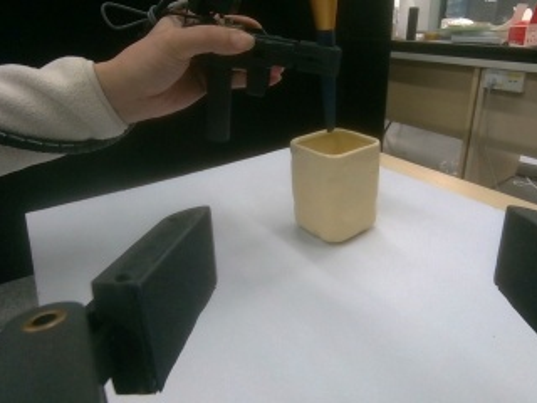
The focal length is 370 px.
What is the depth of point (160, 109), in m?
0.354
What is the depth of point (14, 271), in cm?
122.5
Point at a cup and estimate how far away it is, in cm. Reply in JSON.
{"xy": [341, 172], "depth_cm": 37.5}
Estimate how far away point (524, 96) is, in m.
1.520
